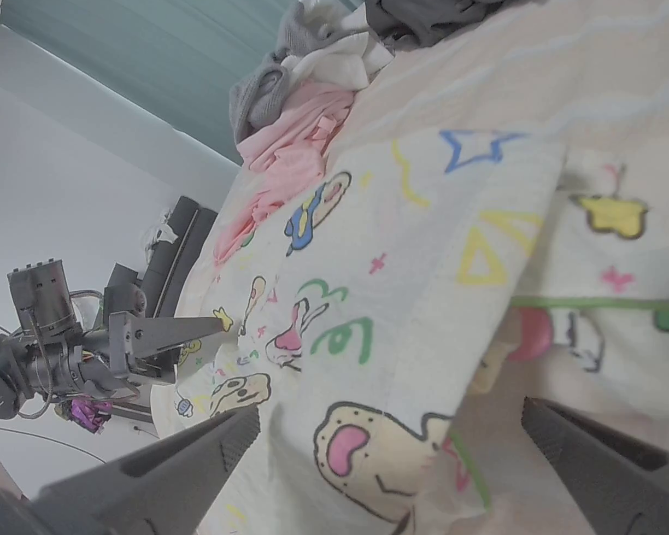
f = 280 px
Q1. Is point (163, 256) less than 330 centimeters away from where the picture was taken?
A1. yes

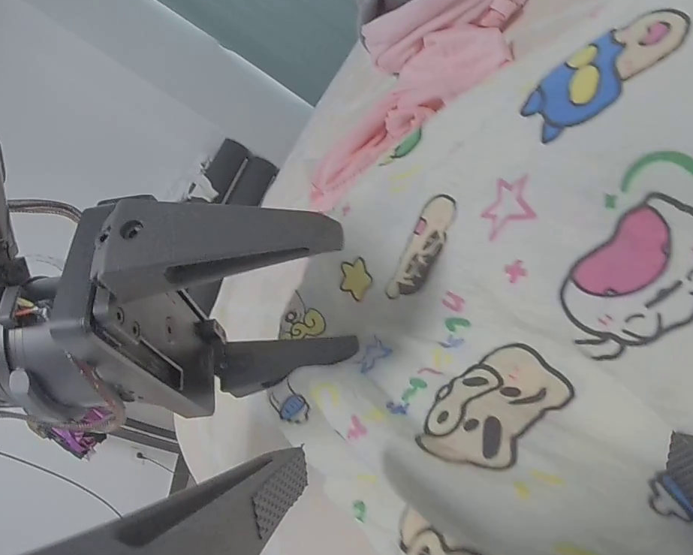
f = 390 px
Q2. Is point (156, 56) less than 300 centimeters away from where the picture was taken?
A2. yes

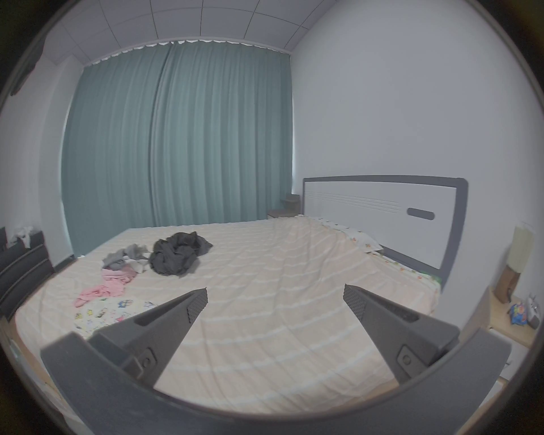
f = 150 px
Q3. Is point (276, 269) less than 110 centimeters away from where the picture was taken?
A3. yes

